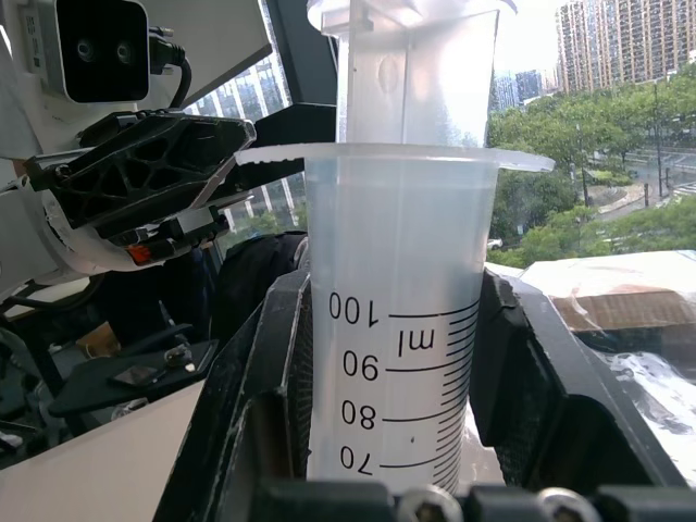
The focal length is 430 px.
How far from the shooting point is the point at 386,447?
80mm

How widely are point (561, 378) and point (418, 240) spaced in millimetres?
29

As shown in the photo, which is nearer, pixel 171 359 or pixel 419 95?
pixel 419 95

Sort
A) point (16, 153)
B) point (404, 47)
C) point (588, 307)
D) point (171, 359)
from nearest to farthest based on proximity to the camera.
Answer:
point (404, 47) < point (16, 153) < point (588, 307) < point (171, 359)

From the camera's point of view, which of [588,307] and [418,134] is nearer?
[418,134]

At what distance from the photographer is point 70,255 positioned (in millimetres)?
195

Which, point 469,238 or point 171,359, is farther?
point 171,359

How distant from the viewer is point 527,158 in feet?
0.221

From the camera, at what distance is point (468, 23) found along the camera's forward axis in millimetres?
67

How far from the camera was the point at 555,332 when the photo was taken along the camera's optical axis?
0.066 m

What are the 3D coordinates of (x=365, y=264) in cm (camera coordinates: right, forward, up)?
(0.4, 7.2, -0.1)

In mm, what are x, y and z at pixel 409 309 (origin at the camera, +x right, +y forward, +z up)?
(11, 72, -8)

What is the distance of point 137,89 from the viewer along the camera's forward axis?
0.585 ft

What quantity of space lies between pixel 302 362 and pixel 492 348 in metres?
0.033

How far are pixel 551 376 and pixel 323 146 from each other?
49mm

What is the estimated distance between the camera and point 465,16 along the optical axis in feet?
0.219

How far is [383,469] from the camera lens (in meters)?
0.081

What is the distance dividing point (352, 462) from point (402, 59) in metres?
0.074

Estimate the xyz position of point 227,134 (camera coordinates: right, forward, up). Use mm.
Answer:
(-30, 112, 33)

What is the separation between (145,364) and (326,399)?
0.913 meters

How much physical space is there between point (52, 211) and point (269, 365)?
0.555 feet

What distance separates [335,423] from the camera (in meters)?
0.081

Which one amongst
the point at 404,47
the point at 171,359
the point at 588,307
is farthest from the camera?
the point at 171,359
